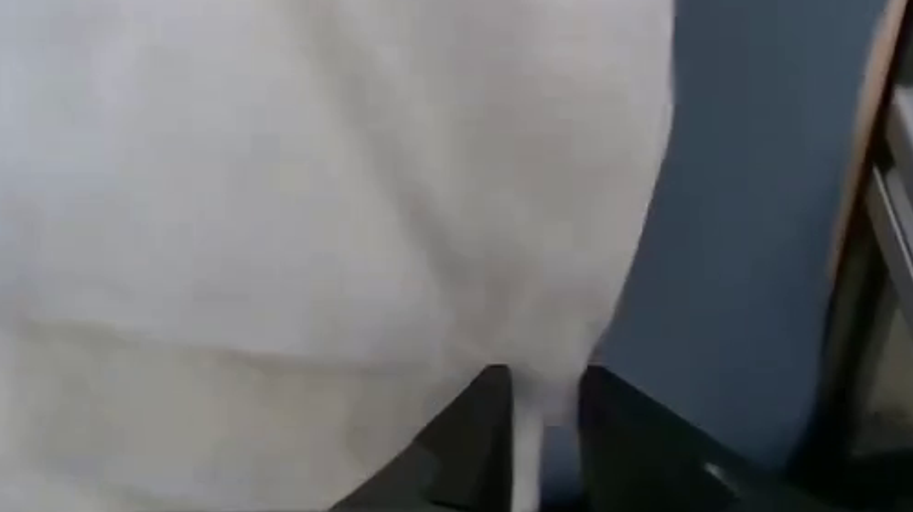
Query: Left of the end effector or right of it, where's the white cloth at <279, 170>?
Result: left
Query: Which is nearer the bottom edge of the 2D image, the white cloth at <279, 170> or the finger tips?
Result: the finger tips
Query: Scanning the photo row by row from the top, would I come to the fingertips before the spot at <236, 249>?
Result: no
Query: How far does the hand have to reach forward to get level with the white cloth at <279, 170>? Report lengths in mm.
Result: approx. 15 mm
